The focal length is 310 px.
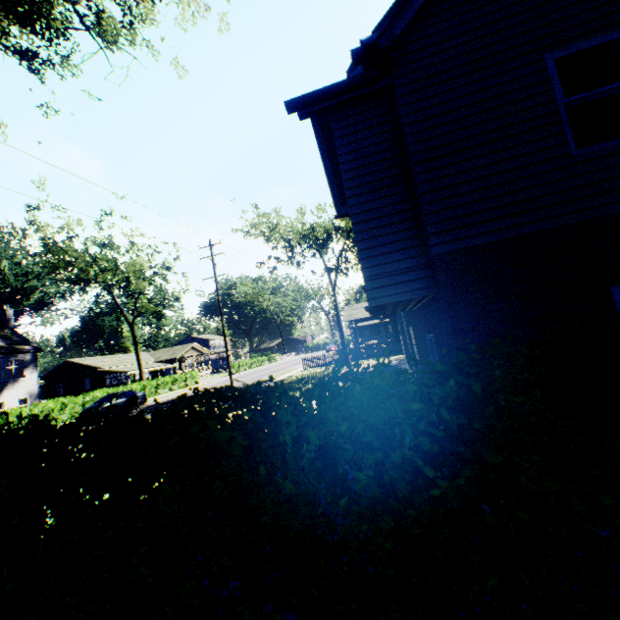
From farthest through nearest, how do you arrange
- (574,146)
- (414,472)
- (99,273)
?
(99,273)
(574,146)
(414,472)

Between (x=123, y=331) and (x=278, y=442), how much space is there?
90754mm

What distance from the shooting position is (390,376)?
2068 millimetres

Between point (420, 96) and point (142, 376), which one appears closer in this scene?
point (420, 96)

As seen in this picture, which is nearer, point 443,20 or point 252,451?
point 252,451

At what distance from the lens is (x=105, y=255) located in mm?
34583

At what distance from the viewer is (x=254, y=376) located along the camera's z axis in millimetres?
37872

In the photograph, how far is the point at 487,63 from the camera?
4797 millimetres

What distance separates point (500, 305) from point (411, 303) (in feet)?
7.18

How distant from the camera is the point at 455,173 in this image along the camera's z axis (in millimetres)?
4800

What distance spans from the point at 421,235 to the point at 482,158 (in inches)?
54.5

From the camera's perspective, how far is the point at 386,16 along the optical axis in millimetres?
4704

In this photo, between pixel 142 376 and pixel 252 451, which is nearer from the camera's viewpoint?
pixel 252 451

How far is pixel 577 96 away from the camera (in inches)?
176

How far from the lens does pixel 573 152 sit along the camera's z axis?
443 cm

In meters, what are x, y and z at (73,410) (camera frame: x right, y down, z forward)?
(-18.62, 7.93, 24.75)

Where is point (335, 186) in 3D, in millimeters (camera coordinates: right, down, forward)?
(822, -3841, 9824)

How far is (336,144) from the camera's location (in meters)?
5.84

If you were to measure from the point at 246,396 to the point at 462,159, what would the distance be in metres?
4.65

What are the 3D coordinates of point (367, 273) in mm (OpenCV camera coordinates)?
(1021, -647, 5553)

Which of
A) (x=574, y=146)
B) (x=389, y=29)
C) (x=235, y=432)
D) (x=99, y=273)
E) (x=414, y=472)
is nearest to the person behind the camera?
(x=414, y=472)

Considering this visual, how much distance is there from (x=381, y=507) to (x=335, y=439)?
1.27 feet

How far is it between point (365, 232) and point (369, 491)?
184 inches
